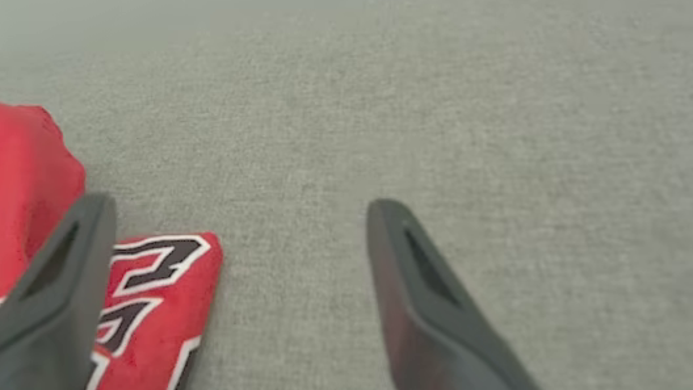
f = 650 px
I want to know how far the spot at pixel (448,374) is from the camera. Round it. approx. 8 cm
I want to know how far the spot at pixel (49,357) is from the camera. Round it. approx. 7 cm
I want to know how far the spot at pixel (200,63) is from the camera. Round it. approx. 33 cm
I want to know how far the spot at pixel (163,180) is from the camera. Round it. approx. 25 cm
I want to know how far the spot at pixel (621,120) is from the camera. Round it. approx. 24 cm
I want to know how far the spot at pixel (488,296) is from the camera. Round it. approx. 19 cm
